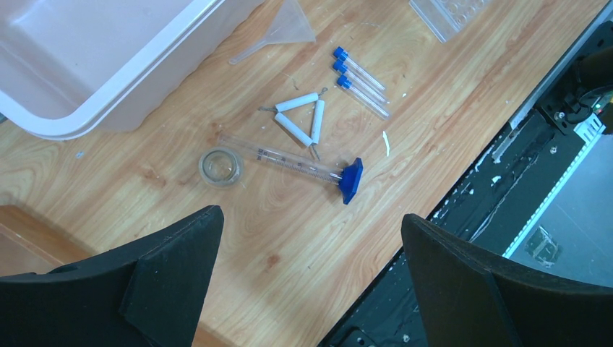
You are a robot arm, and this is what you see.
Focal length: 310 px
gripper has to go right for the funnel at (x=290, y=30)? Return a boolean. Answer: false
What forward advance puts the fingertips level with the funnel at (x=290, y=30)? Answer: 301 mm
